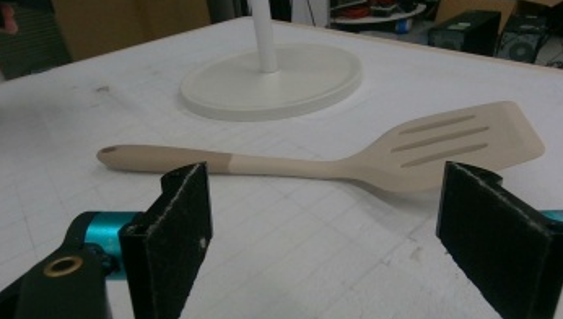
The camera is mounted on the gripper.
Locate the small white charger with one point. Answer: Not in frame
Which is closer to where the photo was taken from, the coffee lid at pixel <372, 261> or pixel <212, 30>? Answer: No coffee lid in this image
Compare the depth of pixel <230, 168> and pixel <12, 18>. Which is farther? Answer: pixel <12, 18>
